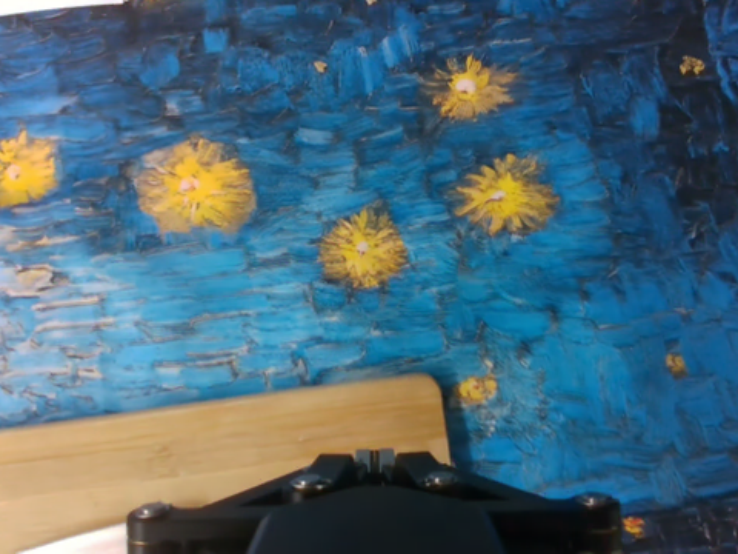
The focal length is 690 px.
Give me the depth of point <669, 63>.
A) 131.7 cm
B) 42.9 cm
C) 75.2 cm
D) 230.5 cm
B
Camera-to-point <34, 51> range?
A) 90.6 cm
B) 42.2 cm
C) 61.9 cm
B
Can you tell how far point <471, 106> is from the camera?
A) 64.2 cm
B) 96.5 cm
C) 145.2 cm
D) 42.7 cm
D
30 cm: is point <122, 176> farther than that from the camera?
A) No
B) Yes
B
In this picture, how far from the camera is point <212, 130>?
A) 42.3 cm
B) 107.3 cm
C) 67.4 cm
A
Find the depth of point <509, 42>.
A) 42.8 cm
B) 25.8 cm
A
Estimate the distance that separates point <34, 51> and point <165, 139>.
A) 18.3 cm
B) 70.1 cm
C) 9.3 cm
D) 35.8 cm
C
